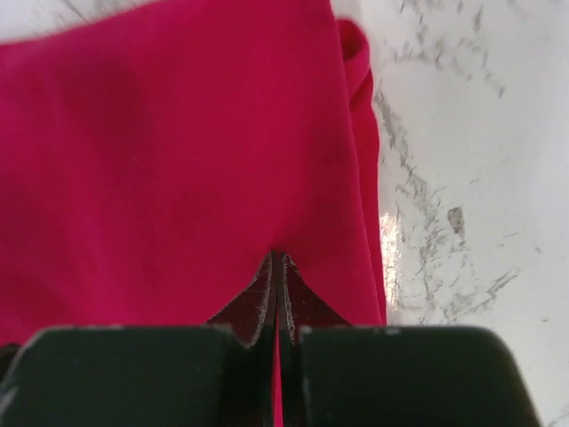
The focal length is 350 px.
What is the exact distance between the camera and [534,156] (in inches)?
6.35

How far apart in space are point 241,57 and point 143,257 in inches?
3.99

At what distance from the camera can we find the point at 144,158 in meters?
0.16

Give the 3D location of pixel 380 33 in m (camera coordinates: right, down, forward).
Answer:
(0.045, -0.084, 0.161)

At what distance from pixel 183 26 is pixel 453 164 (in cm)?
13.8

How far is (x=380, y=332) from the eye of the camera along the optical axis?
0.03 m

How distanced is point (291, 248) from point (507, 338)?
12.4 centimetres

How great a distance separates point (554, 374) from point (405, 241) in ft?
0.34

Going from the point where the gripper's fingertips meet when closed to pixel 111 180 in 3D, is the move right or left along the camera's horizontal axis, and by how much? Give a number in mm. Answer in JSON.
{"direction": "left", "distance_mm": 79}

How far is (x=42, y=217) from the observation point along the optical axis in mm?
169

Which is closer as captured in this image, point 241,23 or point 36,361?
point 36,361

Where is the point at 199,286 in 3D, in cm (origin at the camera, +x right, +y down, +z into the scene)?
(-3.9, 3.3, 16.2)

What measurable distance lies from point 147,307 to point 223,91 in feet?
0.35

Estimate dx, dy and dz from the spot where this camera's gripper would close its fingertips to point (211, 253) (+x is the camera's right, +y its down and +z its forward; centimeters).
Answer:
(-3.1, -0.2, 1.1)

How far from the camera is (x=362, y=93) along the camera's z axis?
0.16m

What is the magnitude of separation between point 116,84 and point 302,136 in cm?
8.7

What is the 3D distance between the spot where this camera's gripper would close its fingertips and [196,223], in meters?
0.04

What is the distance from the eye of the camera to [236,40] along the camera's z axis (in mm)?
147

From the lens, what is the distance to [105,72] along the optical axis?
154 mm

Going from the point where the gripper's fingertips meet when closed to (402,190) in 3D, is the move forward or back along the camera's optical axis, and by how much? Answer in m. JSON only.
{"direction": "forward", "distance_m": 0.022}

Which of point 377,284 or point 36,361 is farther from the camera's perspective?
point 377,284

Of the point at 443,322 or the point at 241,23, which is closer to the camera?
the point at 241,23

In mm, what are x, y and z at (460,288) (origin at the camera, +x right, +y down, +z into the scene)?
(90, 38, 176)

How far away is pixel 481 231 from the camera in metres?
0.17

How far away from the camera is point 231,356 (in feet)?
0.13

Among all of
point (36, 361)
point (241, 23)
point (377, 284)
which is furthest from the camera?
point (377, 284)

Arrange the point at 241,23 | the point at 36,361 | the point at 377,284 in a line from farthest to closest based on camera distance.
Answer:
the point at 377,284, the point at 241,23, the point at 36,361
